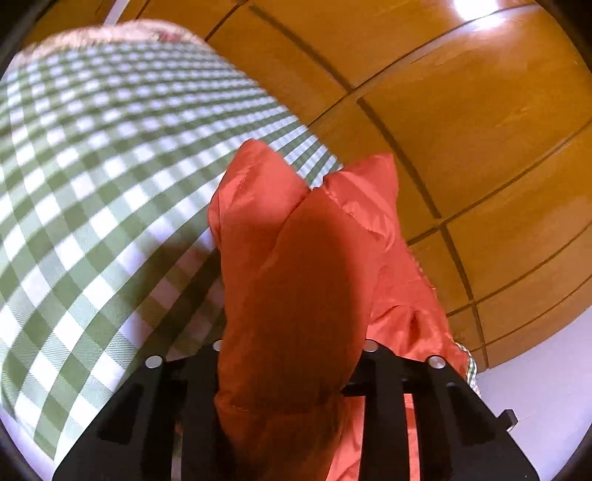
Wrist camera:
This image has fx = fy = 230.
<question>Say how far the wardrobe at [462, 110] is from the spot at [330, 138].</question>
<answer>about 12.7 inches</answer>
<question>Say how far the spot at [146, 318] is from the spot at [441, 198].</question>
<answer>about 23.8 inches</answer>
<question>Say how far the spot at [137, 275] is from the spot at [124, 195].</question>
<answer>about 2.1 inches</answer>
